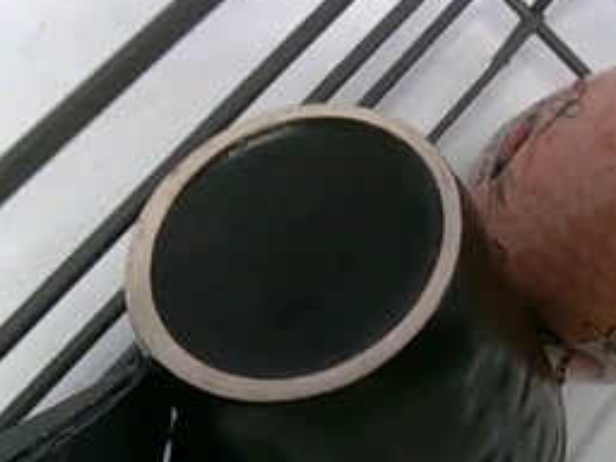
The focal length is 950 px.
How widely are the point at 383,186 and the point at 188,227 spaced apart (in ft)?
0.09

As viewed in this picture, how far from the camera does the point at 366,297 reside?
0.12 metres

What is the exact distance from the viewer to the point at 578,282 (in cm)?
17.0

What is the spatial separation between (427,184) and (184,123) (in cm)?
11.0

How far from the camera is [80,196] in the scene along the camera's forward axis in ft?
0.72

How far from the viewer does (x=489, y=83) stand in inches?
9.78

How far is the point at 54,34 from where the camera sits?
8.92 inches

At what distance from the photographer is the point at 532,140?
18.0 centimetres

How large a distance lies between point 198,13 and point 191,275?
0.04 meters

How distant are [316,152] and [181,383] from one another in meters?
0.04

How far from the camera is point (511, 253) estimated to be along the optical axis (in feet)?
0.61

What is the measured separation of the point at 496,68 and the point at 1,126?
0.12 meters

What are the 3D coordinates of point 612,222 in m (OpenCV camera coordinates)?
(0.053, -0.002, 0.158)

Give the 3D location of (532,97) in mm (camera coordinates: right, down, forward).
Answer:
(61, -36, 251)

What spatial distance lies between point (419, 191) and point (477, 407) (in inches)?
1.31

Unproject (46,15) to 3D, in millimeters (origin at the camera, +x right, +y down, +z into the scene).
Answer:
(-59, -49, 227)

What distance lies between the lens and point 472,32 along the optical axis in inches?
9.86

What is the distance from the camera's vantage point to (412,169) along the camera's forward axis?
13.2 cm
